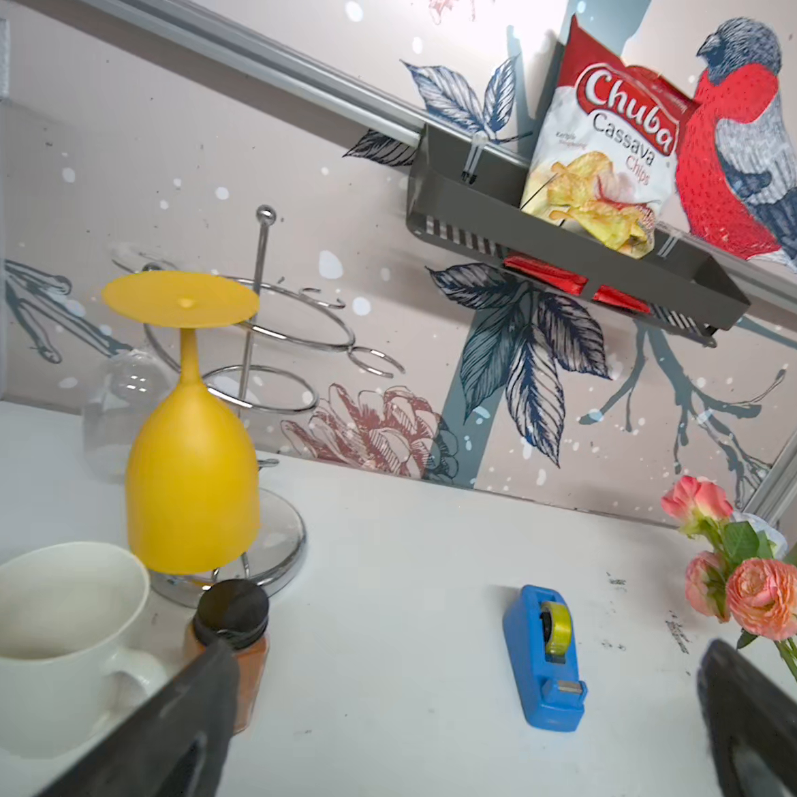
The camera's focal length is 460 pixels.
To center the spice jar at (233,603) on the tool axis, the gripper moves 14.8 cm left and 15.3 cm down.
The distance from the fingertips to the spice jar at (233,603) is 25.7 cm.
